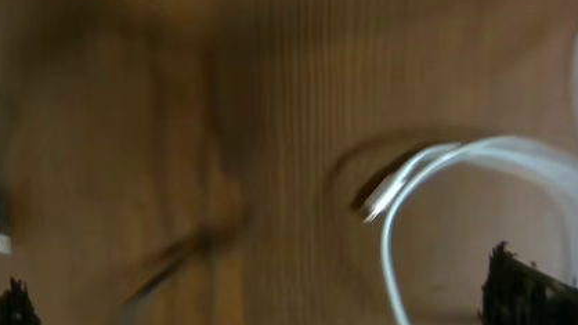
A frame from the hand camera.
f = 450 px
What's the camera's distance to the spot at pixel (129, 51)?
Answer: 21.9 centimeters.
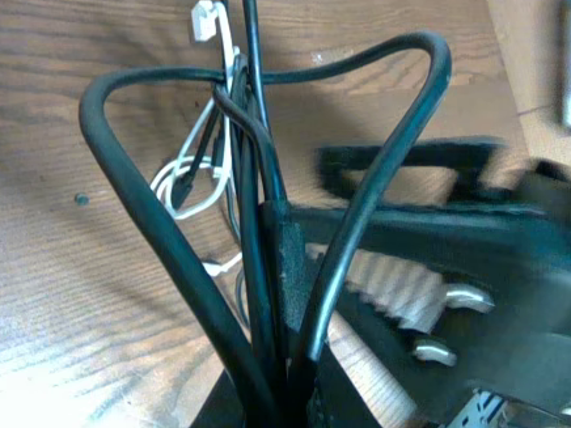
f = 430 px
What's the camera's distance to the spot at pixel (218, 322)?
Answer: 7.6 centimeters.
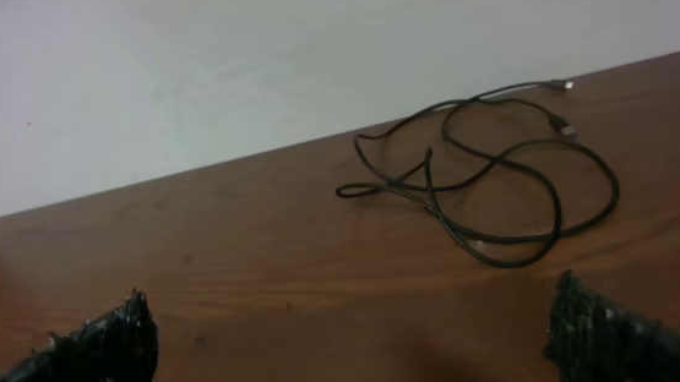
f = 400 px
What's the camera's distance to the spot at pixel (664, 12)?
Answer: 49.0 centimeters.
